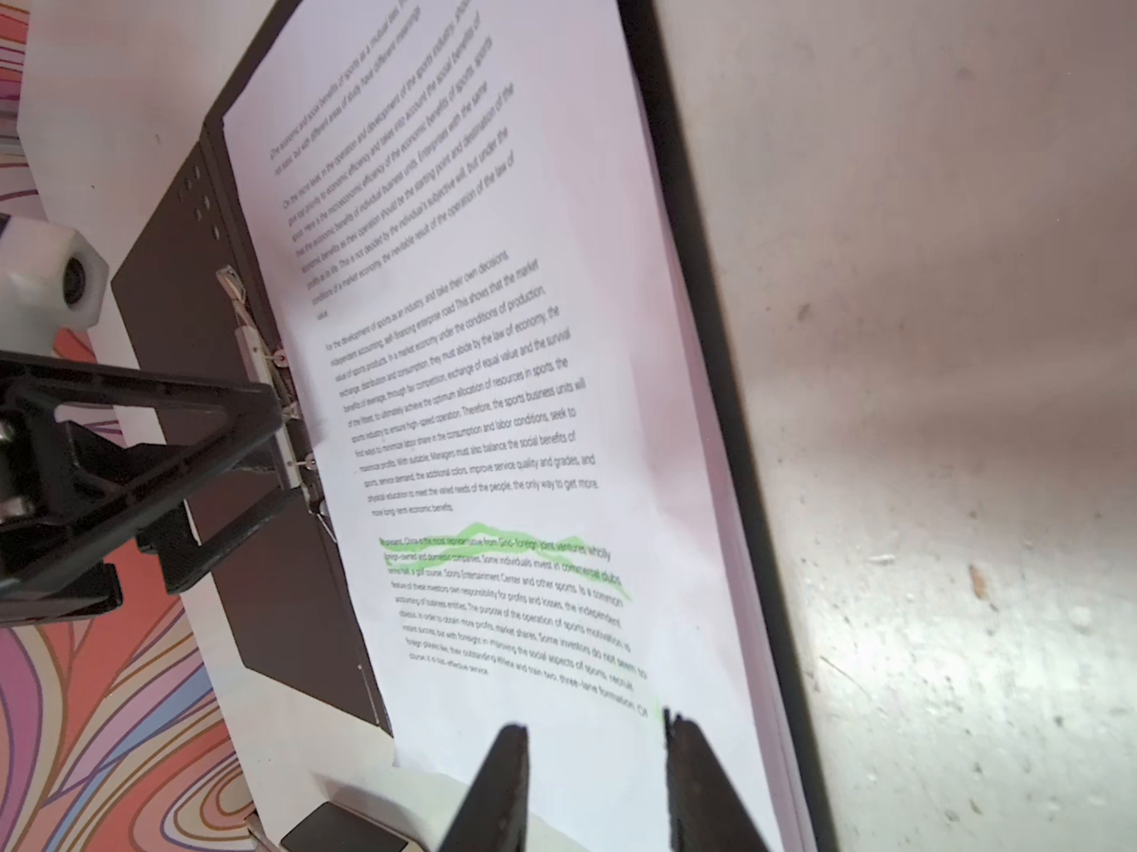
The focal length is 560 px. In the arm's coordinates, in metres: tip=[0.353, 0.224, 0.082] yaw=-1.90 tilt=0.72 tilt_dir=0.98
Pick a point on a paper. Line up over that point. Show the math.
Paper: pixel (434, 132)
Spot straight below the gripper: (748, 586)
Error right in the picture ≈ -0.108 m
Error up in the picture ≈ 0.109 m
Picture right, in the arm's axes = (cos(yaw), sin(yaw)) = (cos(-1.90), sin(-1.90)) = (-0.323, -0.946)
Picture up, in the arm's axes = (-sin(yaw), cos(yaw)) = (0.946, -0.323)
Move = error right × picture right + error up × picture up = -0.108 × (-0.323, -0.946) + 0.109 × (0.946, -0.323) = (0.138, 0.067) m
Goal = tip + move = (0.353, 0.224) + (0.138, 0.067) = (0.491, 0.291) m
Distance to move = √(0.138² + 0.067²) = 0.153 m
Lined up already (within 0.02 m)? 0.153 ≥ 0.02, so no
